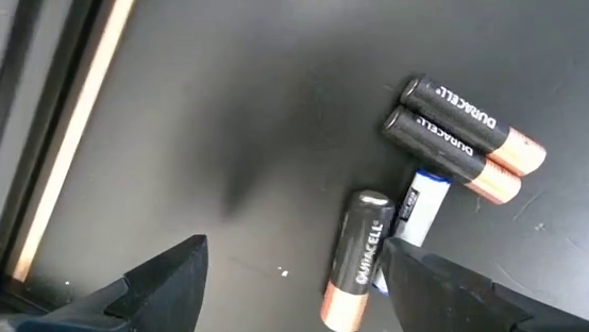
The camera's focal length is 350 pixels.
[request] Can u tell how long the copper-tipped battery at column 511, row 149 is
[reply] 4.3 cm
[request] Quick check: width of the black-and-copper battery at column 370, row 213?
[reply] 1.3 cm
[request] Judging from the image, how far is the white battery at column 428, row 186 from the copper-tipped battery at column 511, row 149?
[reply] 2.3 cm
[request] What's the depth of the black-and-copper battery at column 370, row 213 in this frame?
[reply] 10.8 cm
